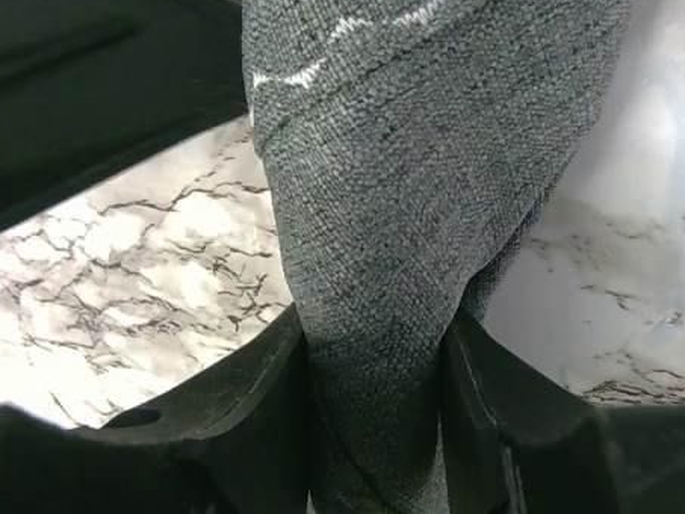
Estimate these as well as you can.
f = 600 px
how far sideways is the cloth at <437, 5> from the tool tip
right: 1.1 cm
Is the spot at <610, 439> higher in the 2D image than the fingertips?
no
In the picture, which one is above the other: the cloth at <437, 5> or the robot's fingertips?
the cloth at <437, 5>
